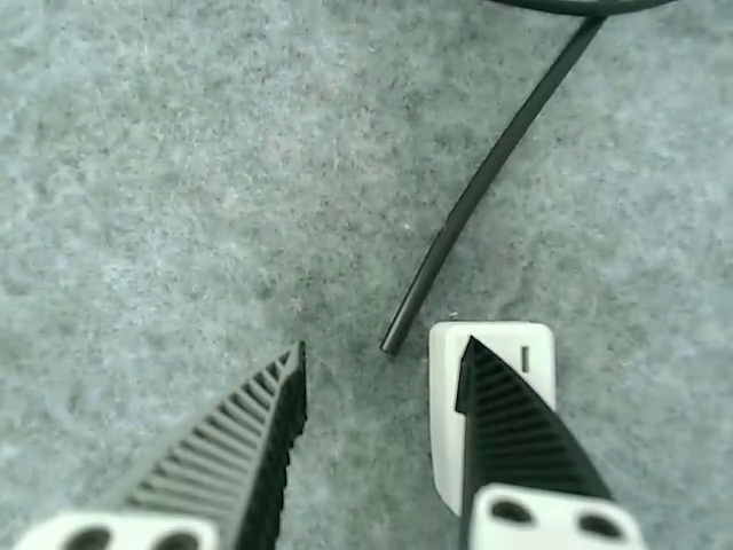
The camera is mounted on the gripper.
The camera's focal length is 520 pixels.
The bench at [150, 172] has a depth from the camera of 14.8 cm.
From the viewpoint of this photo, the white outlet socket at [511, 340] is 13.4 cm away.
Out of the surface at [49, 272] and the surface at [138, 512], closest to the camera is the surface at [138, 512].
Of the two, the surface at [299, 366] and the surface at [300, 240], the farther is the surface at [300, 240].
From the viewpoint of this photo, the surface at [357, 140] is 15.4 cm away.
The photo places the surface at [646, 378] at a depth of 15.7 cm.
